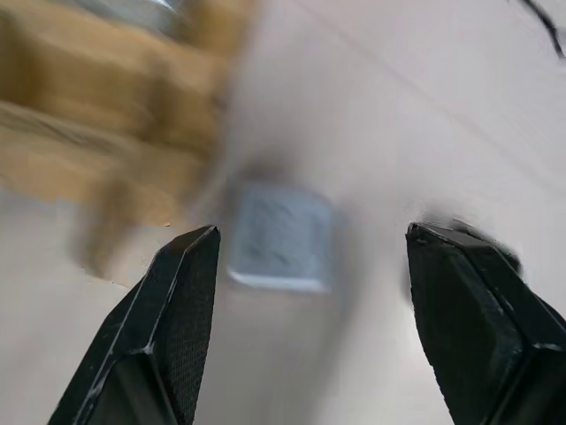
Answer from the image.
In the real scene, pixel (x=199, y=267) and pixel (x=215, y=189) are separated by 0.08 m, point to point.
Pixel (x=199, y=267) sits 0.08 m from the camera.
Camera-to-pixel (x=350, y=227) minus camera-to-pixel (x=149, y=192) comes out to 0.05 m.
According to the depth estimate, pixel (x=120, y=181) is 0.11 m from the camera.
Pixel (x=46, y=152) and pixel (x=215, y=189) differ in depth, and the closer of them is pixel (x=46, y=152).
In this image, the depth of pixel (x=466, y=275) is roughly 0.07 m.
